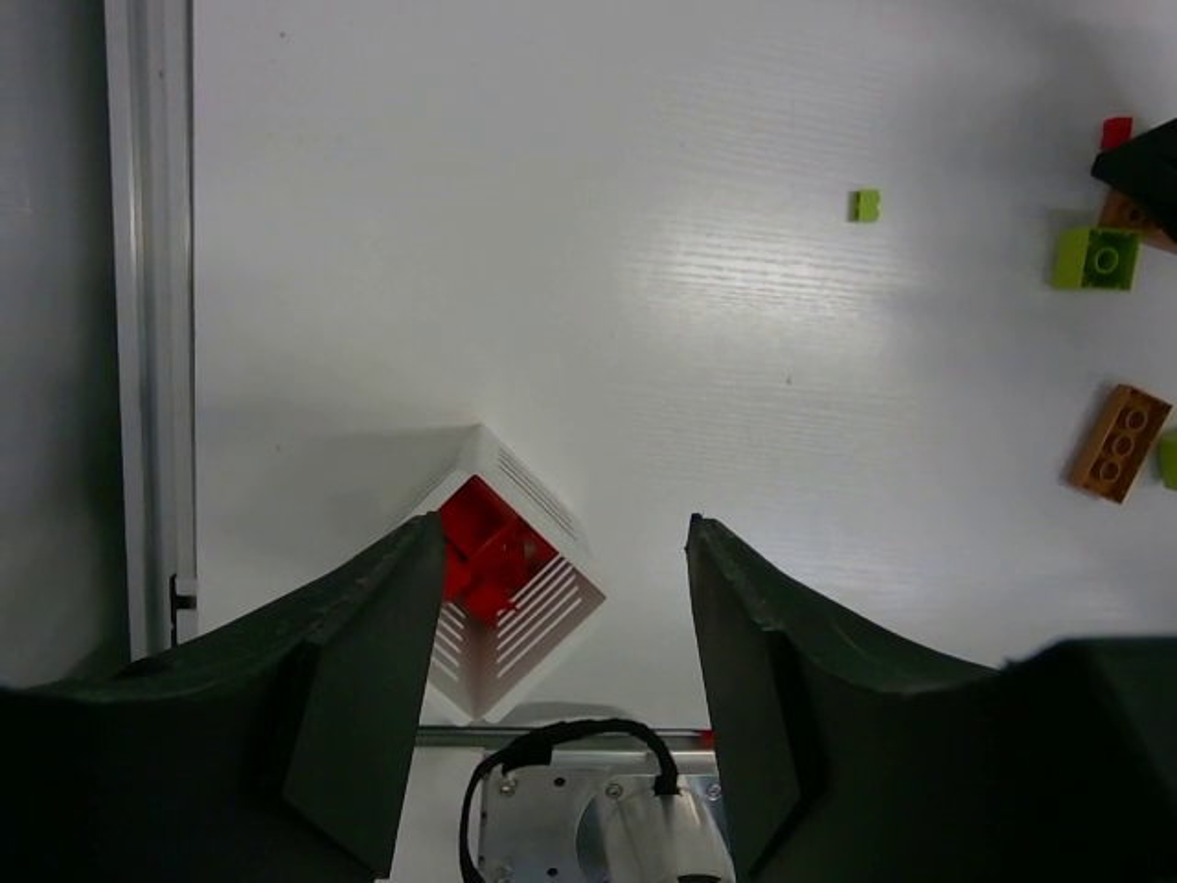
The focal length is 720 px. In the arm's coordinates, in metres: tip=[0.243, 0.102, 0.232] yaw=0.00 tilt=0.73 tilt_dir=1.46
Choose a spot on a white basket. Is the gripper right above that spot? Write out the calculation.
White basket: at (488, 666)
Going straight down, the gripper lands at: (537, 413)
Gap right in the picture ≈ -0.026 m
Gap up in the picture ≈ -0.108 m
Picture right, in the arm's axes = (cos(yaw), sin(yaw)) = (cos(0.00), sin(0.00)) = (1.000, 0.000)
Picture up, in the arm's axes = (-sin(yaw), cos(yaw)) = (0.000, 1.000)
Move = gap right × picture right + gap up × picture up = -0.026 × (1.000, 0.000) + (-0.108) × (0.000, 1.000) = (-0.026, -0.108) m
Target = tip + move = (0.243, 0.102) + (-0.026, -0.108) = (0.217, -0.006) m
Distance to move = √((-0.026)² + (-0.108)²) = 0.111 m
Lined up (within 0.02 m)? 0.111 ≥ 0.02, so no
